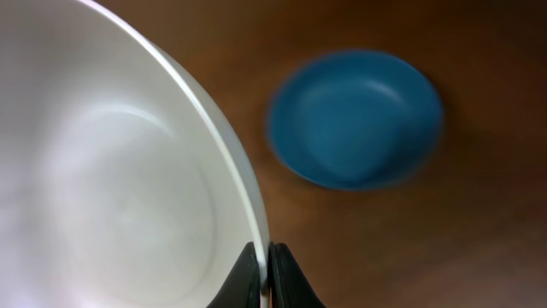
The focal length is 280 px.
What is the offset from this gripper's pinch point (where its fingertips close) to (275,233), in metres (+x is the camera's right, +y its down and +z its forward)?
(0.006, 0.065, 0.248)

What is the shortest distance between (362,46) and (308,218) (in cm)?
28.9

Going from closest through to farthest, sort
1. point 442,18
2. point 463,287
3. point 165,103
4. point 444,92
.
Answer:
point 165,103 → point 463,287 → point 444,92 → point 442,18

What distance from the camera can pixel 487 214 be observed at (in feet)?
0.957

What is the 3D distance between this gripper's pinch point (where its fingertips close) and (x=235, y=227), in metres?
0.040

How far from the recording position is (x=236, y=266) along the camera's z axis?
0.073 metres

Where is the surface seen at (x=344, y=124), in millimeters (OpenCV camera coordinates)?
(102, -40, 386)

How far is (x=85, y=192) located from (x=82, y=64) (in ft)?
0.231

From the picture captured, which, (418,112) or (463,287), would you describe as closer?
(463,287)

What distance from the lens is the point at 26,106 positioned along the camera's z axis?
147mm

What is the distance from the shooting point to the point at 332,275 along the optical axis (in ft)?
1.000

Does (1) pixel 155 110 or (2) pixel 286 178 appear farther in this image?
(2) pixel 286 178

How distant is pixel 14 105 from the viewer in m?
0.145

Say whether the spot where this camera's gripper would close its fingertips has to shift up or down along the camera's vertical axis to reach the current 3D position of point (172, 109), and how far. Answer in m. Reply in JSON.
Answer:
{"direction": "up", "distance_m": 0.056}

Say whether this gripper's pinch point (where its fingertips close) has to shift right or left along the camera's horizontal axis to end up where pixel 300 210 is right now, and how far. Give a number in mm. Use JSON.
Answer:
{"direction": "right", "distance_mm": 37}

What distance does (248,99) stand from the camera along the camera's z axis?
45.5cm

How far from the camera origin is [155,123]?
5.50 inches

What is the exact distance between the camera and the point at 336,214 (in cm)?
33.4

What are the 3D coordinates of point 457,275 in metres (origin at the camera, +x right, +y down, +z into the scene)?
(0.187, 0.122, 0.275)

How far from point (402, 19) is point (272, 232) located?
39.3cm

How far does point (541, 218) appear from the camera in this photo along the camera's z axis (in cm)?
27.8

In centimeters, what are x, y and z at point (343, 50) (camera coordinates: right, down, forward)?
(11.7, -16.6, 45.0)

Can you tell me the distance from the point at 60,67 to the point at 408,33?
17.95 inches

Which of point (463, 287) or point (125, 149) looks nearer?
point (125, 149)

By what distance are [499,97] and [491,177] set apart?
11.3 centimetres

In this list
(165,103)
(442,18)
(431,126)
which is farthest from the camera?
(442,18)

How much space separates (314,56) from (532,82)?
290 mm
